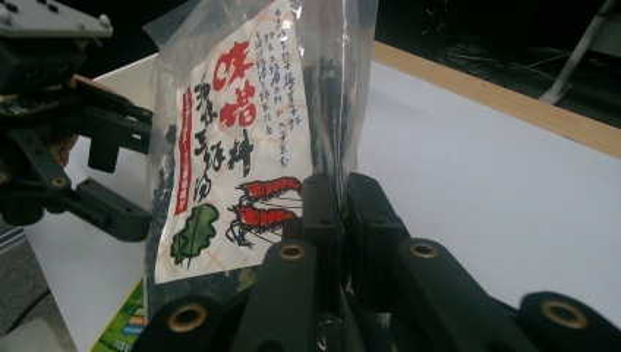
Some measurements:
<question>Is the spot at pixel [482, 269] further back in the scene than the seaweed bag at [235, 176]? Return JSON.</question>
<answer>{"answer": true}</answer>
<question>If you measured from the camera, would the spot at pixel [93, 211] or the spot at pixel [223, 166] be closer? Return JSON.</question>
<answer>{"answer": "spot at pixel [223, 166]"}</answer>
<question>Depth check: is the spot at pixel [387, 97] in front of the spot at pixel [598, 115] from the camera's point of view? Return JSON.</question>
<answer>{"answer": true}</answer>
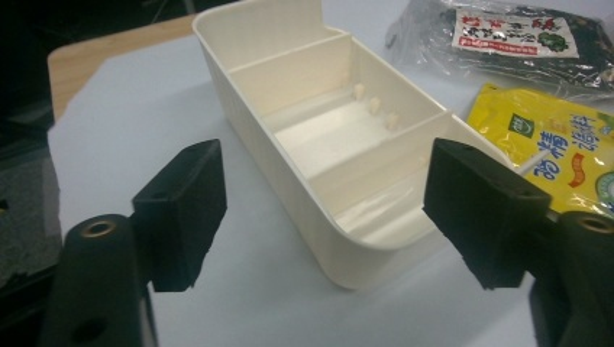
<question>Is the spot at pixel [223, 318] further back in the scene than the spot at pixel [77, 298]? Return JSON.</question>
<answer>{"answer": true}</answer>
<question>If you measured from the camera, would the spot at pixel [338, 321] or the spot at pixel [242, 149] be closer? Return JSON.</question>
<answer>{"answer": "spot at pixel [338, 321]"}</answer>
<question>Depth check: is the spot at pixel [128, 266] in front of the spot at pixel [284, 62] from the camera's point of view? Return JSON.</question>
<answer>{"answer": true}</answer>
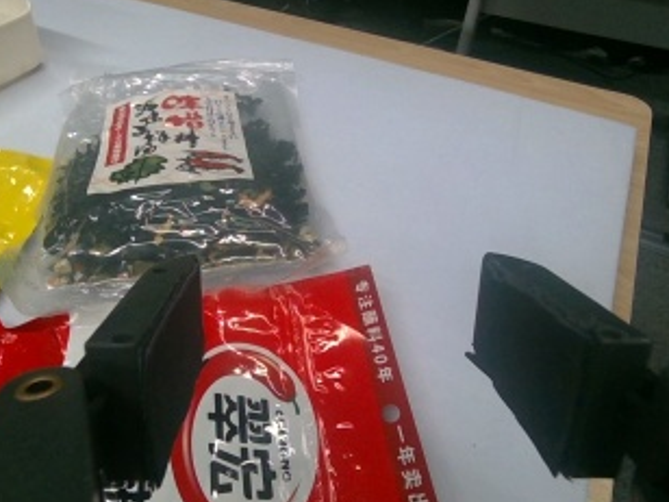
<question>Is the dark packet at [177, 174] further back in the scene than the red sachet at [296, 413]? Return JSON.</question>
<answer>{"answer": true}</answer>
<question>If you measured from the camera, would the spot at pixel [431, 181] or the spot at pixel [450, 35] be closer? Return JSON.</question>
<answer>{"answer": "spot at pixel [431, 181]"}</answer>
<question>Depth check: is the spot at pixel [61, 172] in front of the spot at pixel [528, 324] from the camera's point of view? Return JSON.</question>
<answer>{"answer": false}</answer>
